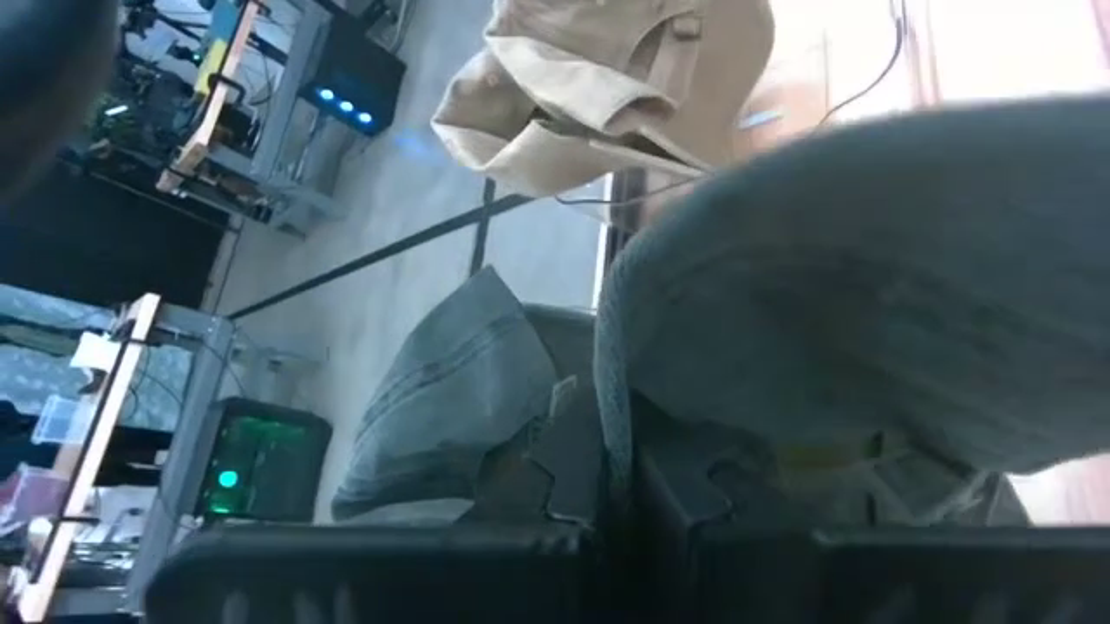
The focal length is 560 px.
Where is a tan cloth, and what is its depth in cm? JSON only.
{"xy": [607, 84], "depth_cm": 34.5}
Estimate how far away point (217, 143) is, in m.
3.006
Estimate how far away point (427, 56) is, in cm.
330.5
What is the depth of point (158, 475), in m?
2.525
